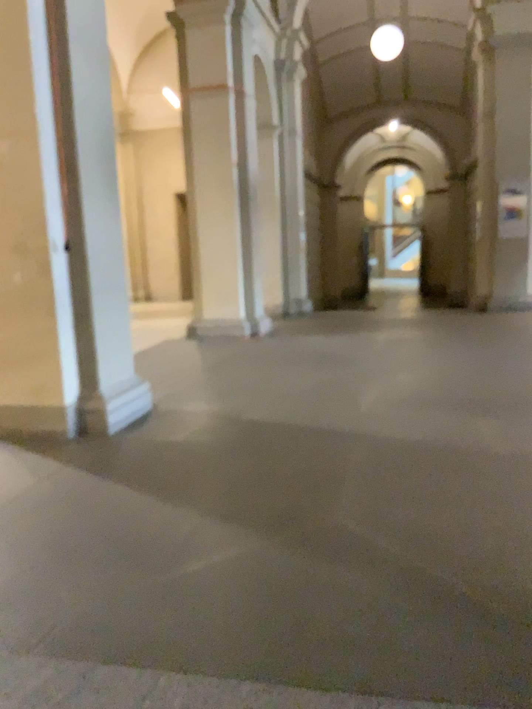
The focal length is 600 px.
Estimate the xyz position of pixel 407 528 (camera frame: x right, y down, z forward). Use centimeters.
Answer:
(58, 74, 245)

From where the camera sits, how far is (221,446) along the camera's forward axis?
11.8 feet

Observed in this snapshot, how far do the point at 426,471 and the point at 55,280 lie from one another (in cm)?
249

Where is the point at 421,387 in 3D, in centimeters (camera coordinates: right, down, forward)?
(123, 32, 475)

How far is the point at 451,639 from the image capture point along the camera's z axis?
1760mm

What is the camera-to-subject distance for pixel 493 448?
3.36 m

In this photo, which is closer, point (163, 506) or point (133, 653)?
point (133, 653)

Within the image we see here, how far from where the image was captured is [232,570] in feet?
7.19

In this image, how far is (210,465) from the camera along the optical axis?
10.8ft

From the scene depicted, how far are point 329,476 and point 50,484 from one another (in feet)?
4.72

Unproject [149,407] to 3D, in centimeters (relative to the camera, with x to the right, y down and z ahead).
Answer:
(-86, 45, 448)

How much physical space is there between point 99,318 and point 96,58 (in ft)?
5.55

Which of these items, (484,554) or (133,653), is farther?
(484,554)

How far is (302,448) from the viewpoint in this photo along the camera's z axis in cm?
348

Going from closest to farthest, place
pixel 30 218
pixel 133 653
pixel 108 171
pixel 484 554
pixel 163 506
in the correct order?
pixel 133 653, pixel 484 554, pixel 163 506, pixel 30 218, pixel 108 171

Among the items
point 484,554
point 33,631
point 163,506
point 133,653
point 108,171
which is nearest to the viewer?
point 133,653

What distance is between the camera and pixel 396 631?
180 cm

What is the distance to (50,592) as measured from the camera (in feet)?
6.88

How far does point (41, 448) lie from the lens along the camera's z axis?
3.70 meters

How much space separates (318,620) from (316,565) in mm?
330

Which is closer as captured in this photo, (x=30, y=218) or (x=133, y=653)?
(x=133, y=653)

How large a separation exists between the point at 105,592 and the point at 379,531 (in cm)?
108

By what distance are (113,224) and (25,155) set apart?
70 cm
